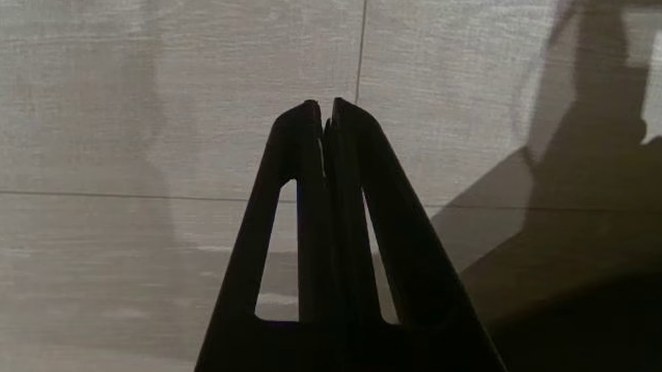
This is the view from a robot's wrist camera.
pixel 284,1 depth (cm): 41.7
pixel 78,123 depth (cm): 44.4
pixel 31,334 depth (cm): 52.1
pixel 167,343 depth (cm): 53.1
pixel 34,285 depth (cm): 50.1
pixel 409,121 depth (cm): 45.9
